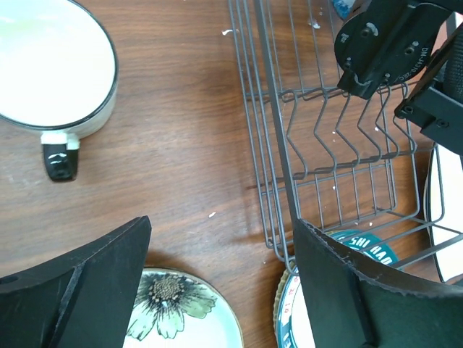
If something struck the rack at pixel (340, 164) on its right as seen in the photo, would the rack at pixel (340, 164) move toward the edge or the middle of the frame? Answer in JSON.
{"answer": "the middle"}
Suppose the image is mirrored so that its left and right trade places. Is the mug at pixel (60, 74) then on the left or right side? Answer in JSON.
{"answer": "right"}
